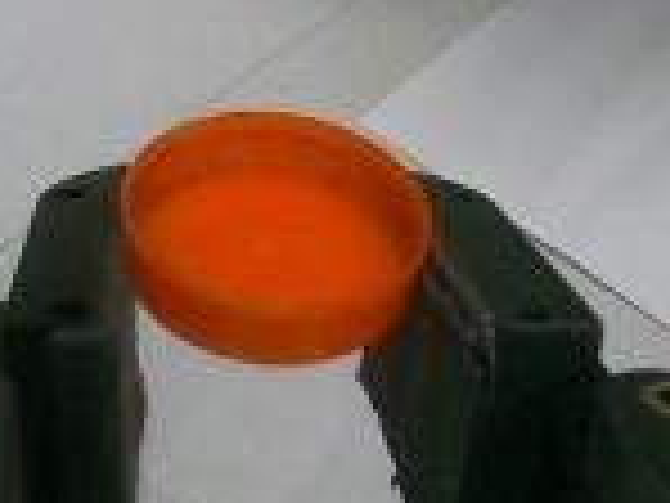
Relative to the camera, the surface at (519, 276) sits at a depth of 9.5 cm.
Relative to the camera, the surface at (87, 262) sits at a depth of 9.1 cm.
Relative to the camera, the surface at (663, 244) sits at a depth of 22.3 cm.
Relative to the camera, the surface at (627, 455) sits at a depth of 7.6 cm.
Relative to the camera, the surface at (397, 20) sits at a depth of 25.7 cm.
Relative to the camera, the surface at (456, 60) sits at a depth of 25.0 cm.
